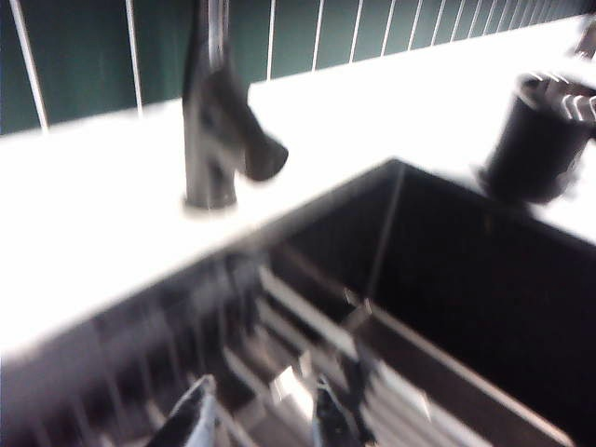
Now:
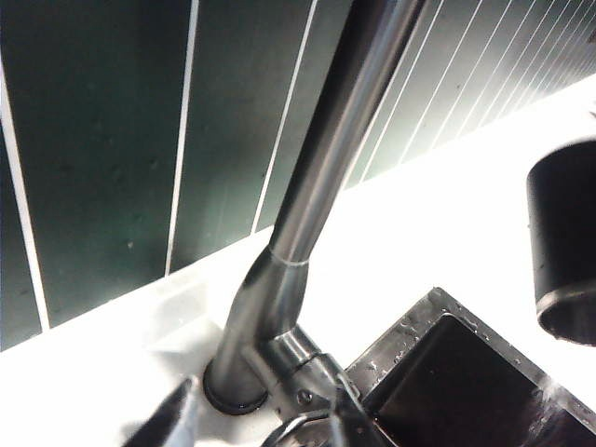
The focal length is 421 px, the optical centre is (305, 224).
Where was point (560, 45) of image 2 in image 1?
out of view
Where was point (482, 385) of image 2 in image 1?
[443, 221]
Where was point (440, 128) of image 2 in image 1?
[384, 36]
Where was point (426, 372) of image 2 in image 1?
[398, 231]
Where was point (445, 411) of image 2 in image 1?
[421, 262]
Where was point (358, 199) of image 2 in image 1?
[316, 96]
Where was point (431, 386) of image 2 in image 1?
[405, 242]
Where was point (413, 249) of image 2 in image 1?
[374, 136]
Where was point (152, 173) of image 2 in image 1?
out of view
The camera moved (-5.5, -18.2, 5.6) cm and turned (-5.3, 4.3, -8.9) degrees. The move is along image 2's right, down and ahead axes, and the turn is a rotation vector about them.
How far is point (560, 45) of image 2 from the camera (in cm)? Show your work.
Match in image 1: out of view, so can't triangulate
Depth ≈ 69.6 cm
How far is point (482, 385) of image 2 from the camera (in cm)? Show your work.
Match in image 1: (443, 221)
Lens distortion: small
Without the rotation = (443, 221) rotated by (5.3, -4.3, 8.9) degrees = (411, 201)
Parallax in y = 201 - 385 = -184 px
Pixels from centre = 201 - 224 = -23 px
Depth = (focal length × move down - pixels from centre × move ahead) / parallax = (421 × (-18.2) - (-23) × 5.6) / (-184) = (-7662.2 - (-128.8)) / (-184) = -7533.4 / (-184) = 40.9 cm
